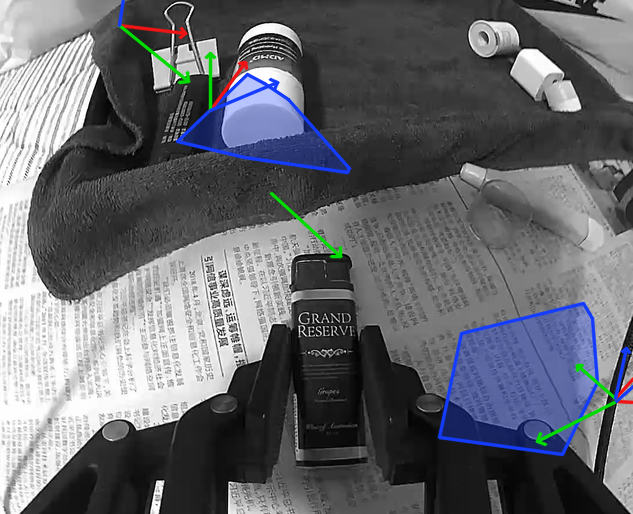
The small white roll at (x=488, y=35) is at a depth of 20.5 centimeters.
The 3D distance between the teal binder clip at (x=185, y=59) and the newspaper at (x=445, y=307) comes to 19.3 centimeters.
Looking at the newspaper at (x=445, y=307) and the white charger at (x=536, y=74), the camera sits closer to the newspaper.
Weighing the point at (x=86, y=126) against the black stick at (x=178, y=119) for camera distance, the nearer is the point at (x=86, y=126).
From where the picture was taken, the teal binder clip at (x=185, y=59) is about 17.8 centimeters away.
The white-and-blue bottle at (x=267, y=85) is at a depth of 13.7 centimeters.
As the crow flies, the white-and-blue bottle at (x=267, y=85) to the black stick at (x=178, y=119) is 5.1 centimeters.
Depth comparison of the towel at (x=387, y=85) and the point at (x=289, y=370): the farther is the towel at (x=387, y=85).
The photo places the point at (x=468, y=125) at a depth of 13.4 centimeters.
